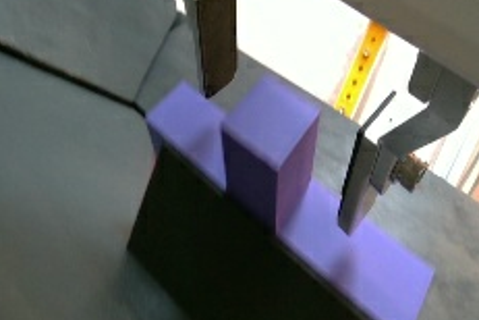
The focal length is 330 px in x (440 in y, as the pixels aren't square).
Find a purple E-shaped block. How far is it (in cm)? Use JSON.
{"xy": [270, 140], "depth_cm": 12.7}
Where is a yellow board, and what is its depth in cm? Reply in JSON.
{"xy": [374, 38], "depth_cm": 53.6}
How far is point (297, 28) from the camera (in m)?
0.607
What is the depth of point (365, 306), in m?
0.132
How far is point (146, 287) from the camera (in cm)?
16.0
